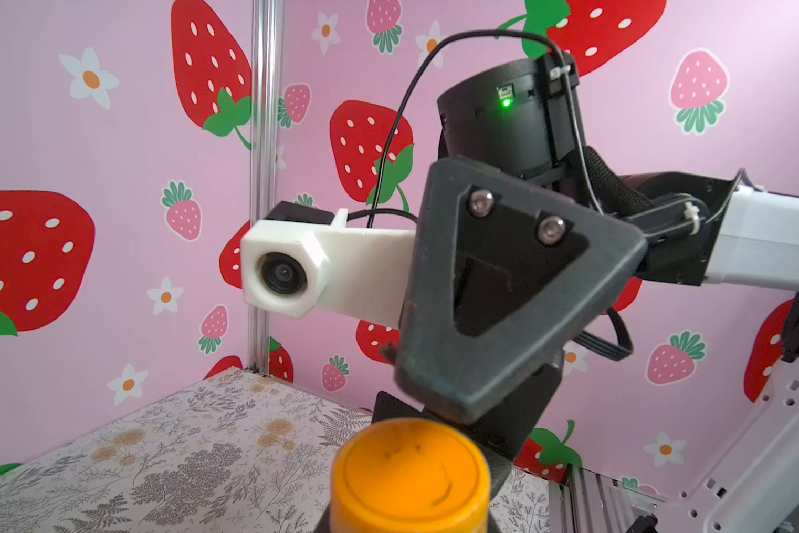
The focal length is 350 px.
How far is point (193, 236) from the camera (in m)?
0.631
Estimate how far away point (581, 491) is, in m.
0.586
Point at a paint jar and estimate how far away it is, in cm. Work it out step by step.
Pixel: (410, 473)
Opposite edges: (329, 517), (486, 517)
Size in pixels = 486 - 329 = 157 px
True size: about 2.9 cm
Depth = focal length * true size / size in pixels = 350 * 2.9 / 157 = 6.5 cm
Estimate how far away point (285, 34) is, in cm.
65.0
